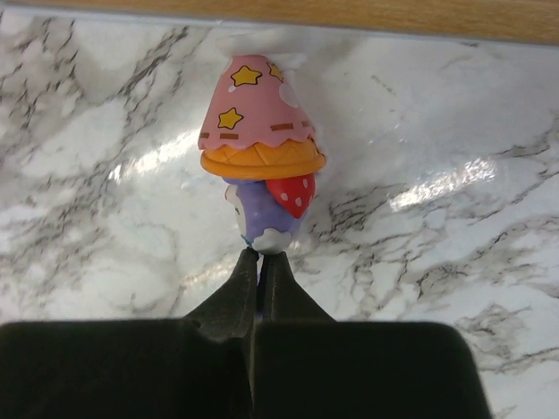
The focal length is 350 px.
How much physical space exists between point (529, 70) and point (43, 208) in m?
0.254

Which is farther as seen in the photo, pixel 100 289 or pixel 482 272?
pixel 100 289

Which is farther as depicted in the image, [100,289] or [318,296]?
[100,289]

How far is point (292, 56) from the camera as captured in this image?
0.421 ft

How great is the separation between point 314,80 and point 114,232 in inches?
5.40

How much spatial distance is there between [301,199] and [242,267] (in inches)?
1.22

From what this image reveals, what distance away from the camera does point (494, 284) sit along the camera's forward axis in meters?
0.173

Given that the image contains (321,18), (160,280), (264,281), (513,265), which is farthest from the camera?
(160,280)

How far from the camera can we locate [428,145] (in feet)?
0.523

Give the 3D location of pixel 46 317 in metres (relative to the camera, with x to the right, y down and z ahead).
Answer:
(-0.152, 0.071, 0.227)

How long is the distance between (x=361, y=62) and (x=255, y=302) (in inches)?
4.59

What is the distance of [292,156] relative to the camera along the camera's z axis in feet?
0.375

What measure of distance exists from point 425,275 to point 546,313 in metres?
0.063

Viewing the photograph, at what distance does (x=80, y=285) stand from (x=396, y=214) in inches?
7.49

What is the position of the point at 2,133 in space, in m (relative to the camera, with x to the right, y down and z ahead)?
(-0.153, -0.042, 0.192)

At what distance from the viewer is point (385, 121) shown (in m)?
0.159

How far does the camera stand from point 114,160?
186mm

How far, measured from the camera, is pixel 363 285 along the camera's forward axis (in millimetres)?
185

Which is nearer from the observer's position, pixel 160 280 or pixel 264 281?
pixel 264 281

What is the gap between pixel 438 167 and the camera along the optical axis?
16.2 cm

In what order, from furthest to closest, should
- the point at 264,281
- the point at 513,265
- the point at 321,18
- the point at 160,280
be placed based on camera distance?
the point at 160,280 > the point at 513,265 > the point at 321,18 > the point at 264,281

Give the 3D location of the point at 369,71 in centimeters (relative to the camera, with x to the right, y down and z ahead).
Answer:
(4.0, -6.1, 15.4)

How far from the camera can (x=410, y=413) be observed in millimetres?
29
